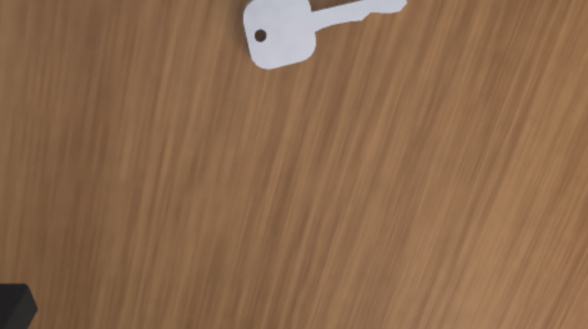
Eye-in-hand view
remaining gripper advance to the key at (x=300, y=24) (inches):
4.3
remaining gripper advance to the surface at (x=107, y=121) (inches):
3.5
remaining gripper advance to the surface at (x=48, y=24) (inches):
3.5
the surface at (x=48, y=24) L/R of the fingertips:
left
